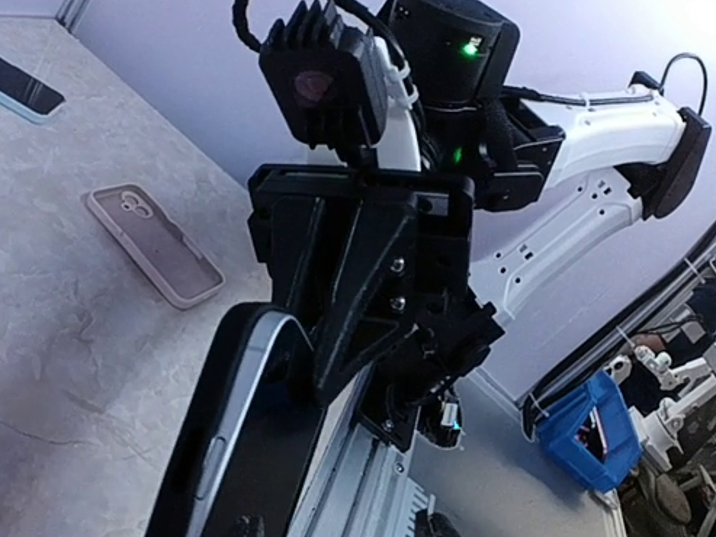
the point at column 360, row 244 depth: 19 cm.
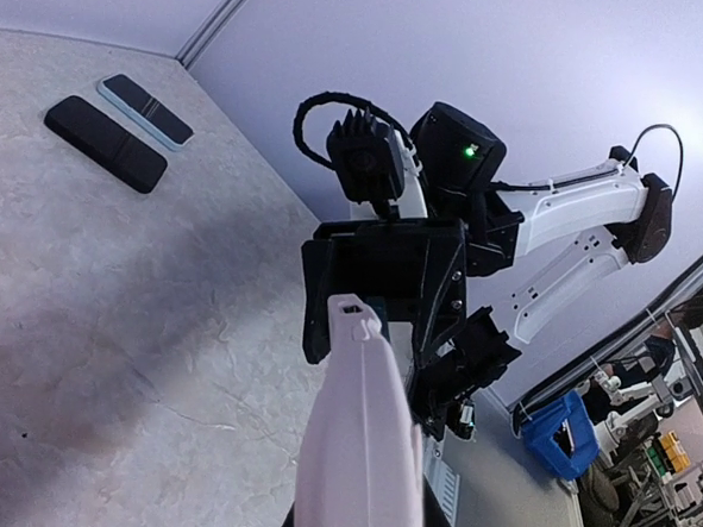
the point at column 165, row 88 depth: 61 cm.
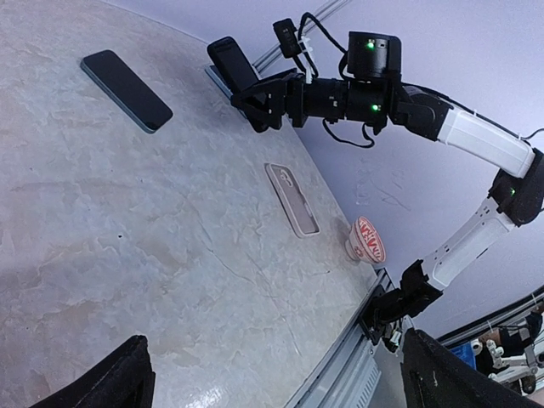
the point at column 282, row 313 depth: 38 cm.
